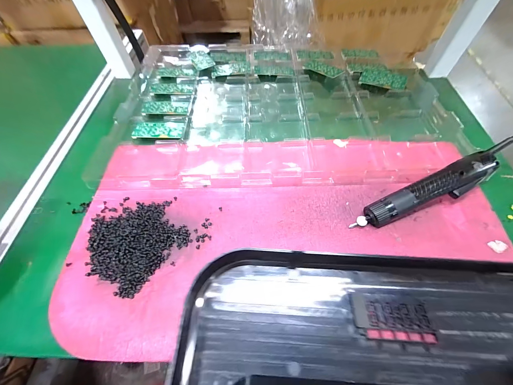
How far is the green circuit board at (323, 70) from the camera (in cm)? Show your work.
Edges: (304, 62), (340, 74)
Actual size ≈ 9.1 cm
Size in the image = √((340 - 304)² + (74 - 62)²) = 38 px
Focal length ≈ 230 px
Depth = focal length × actual size / size in the image = 230 × 9.1 / 38 = 55.1 cm
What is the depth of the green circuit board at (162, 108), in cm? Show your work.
Edges: (142, 107), (189, 108)
Actual size ≈ 9.9 cm
Size in the image = √((189 - 142)² + (108 - 107)²) = 47 px
Depth = focal length × actual size / size in the image = 230 × 9.9 / 47 = 48.4 cm
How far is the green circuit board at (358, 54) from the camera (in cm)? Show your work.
Edges: (341, 53), (378, 53)
Actual size ≈ 9.6 cm
Size in the image = 378 - 341 = 37 px
Depth = focal length × actual size / size in the image = 230 × 9.6 / 37 = 59.7 cm
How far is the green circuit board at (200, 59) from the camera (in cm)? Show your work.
Edges: (193, 51), (203, 70)
Actual size ≈ 5.4 cm
Size in the image = √((203 - 193)² + (70 - 51)²) = 21 px
Depth = focal length × actual size / size in the image = 230 × 5.4 / 21 = 59.1 cm
